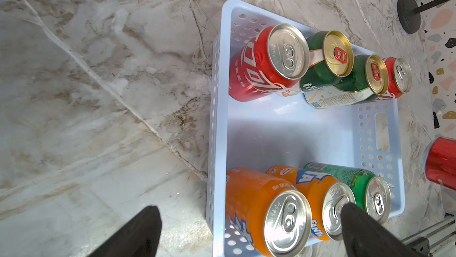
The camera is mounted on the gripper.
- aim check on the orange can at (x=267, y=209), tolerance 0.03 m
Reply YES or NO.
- NO.
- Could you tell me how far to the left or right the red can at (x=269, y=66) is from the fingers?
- Right 0.018 m.
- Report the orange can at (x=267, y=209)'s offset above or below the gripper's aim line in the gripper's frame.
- Down 0.057 m.
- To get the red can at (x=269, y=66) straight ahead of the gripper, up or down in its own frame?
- Up.
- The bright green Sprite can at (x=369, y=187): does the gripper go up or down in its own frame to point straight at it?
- Down.
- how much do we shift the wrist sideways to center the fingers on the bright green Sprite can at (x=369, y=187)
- Right 0.144 m.
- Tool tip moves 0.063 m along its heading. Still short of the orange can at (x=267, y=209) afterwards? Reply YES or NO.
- NO.
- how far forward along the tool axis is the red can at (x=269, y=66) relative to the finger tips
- 0.114 m.
